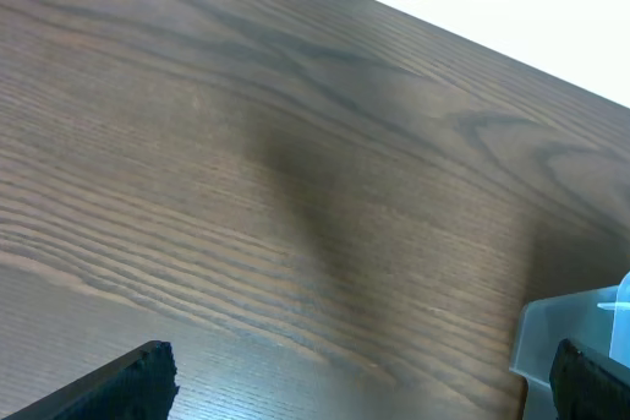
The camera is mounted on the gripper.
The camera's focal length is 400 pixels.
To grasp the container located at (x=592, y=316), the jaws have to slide right.
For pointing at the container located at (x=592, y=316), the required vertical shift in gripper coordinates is down.
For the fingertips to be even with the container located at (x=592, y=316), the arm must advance 14 centimeters.
